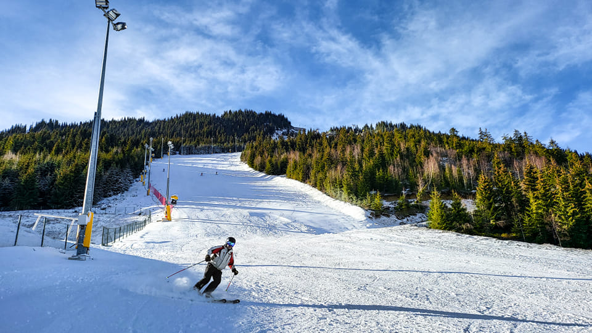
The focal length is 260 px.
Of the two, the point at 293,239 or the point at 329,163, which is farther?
the point at 329,163

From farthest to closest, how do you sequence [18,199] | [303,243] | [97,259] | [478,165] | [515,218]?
[478,165]
[18,199]
[515,218]
[303,243]
[97,259]

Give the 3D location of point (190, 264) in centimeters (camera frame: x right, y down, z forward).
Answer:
(-384, 358, 960)

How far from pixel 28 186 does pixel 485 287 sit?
57.0 metres

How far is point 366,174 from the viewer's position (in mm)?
50531

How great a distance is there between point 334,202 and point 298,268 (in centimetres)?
3153

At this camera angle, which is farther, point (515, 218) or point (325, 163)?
point (325, 163)

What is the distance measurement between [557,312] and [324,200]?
3782 centimetres

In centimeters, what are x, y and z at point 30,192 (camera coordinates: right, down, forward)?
(-4093, 395, 4072)

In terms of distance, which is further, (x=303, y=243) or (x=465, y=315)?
(x=303, y=243)

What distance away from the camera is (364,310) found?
569 cm

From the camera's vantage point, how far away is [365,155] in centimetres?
7012

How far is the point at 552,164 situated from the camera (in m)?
51.7

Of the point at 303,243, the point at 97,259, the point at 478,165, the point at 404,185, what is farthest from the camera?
the point at 478,165

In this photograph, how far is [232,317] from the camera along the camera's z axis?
493 cm

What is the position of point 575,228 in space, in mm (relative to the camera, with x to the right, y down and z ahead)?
(25886, 5749, 24500)

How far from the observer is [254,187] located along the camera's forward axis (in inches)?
2160

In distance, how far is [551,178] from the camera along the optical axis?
4391 centimetres

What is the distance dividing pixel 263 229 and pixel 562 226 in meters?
28.8

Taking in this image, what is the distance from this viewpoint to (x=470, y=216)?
3388 centimetres

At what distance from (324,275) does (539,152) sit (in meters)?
95.5

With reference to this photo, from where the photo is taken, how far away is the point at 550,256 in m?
15.8

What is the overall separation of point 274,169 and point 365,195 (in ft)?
119
